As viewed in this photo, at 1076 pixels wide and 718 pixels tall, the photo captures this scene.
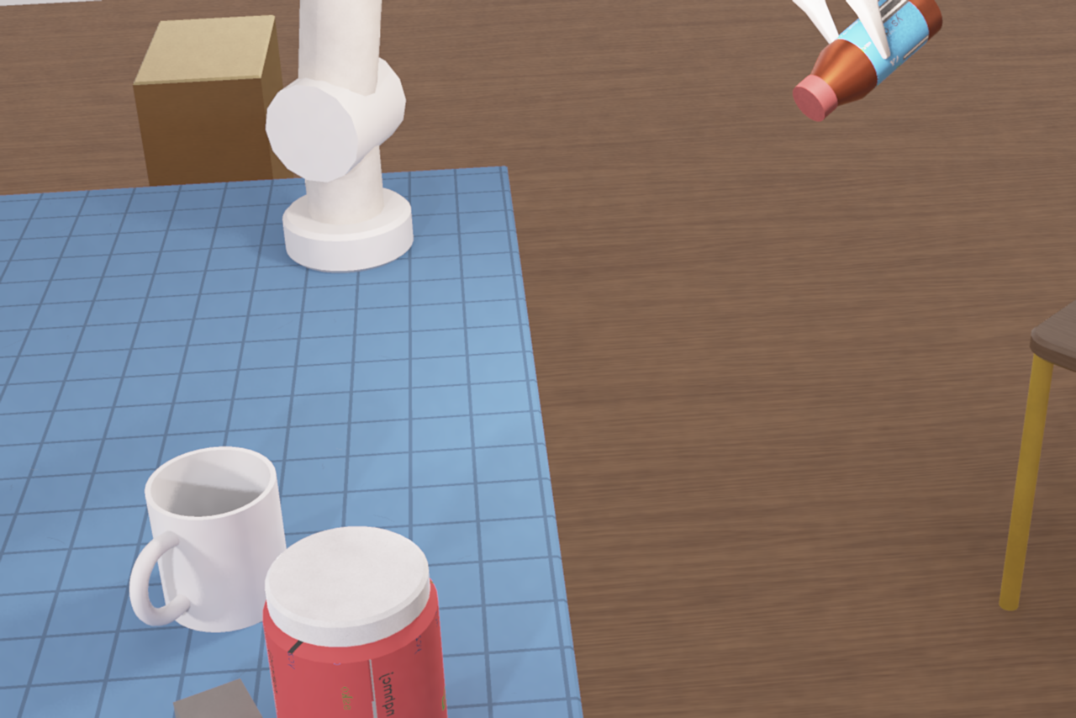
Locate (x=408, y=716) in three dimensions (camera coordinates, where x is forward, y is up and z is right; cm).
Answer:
(76.5, -17.1, -6.2)

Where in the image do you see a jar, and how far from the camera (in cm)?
[354,628], 73.0 cm

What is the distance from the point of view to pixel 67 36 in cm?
488.6

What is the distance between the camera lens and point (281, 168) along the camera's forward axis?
3.03 metres

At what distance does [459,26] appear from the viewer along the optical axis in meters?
4.85

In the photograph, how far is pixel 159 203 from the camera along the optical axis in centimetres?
146.0

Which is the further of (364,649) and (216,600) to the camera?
(216,600)

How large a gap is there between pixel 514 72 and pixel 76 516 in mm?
3567

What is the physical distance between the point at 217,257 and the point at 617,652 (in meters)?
1.17

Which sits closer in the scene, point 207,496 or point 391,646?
point 391,646

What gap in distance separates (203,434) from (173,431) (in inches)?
0.86

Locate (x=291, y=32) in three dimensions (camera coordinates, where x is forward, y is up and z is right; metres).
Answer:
(4.850, 0.988, -0.746)

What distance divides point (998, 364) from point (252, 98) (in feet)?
4.77

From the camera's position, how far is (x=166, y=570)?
919 millimetres

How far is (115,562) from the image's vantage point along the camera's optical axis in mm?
989

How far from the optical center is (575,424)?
2.87m

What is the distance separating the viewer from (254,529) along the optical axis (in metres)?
0.91

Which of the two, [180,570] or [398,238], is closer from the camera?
[180,570]
